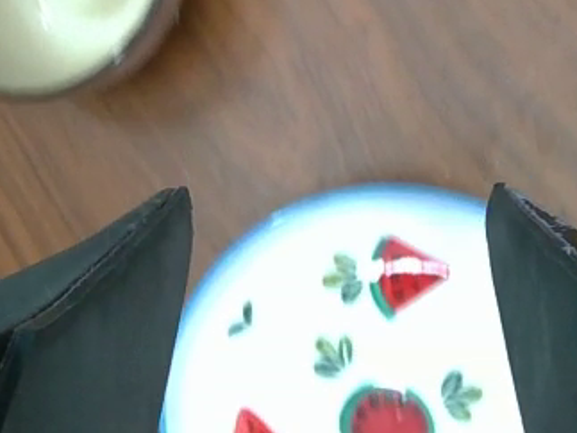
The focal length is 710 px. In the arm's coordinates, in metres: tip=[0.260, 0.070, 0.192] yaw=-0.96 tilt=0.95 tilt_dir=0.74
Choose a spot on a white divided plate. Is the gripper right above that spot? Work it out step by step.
White divided plate: pixel (342, 403)
Where the gripper would land: (400, 184)
Error right in the image ≈ -0.027 m
Error up in the image ≈ -0.096 m
Image right, in the arm's axes = (cos(yaw), sin(yaw)) = (cos(-0.96), sin(-0.96)) = (0.574, -0.819)
Image up, in the arm's axes = (-sin(yaw), cos(yaw)) = (0.819, 0.574)
Move = error right · image right + error up · image up = -0.027 · (0.574, -0.819) + (-0.096) · (0.819, 0.574) = (-0.094, -0.033) m
Target = tip + move = (0.260, 0.070) + (-0.094, -0.033) = (0.166, 0.037) m
Distance to move = √((-0.094)² + (-0.033)²) = 0.100 m
Lined up (within 0.02 m)? 0.100 ≥ 0.02, so no
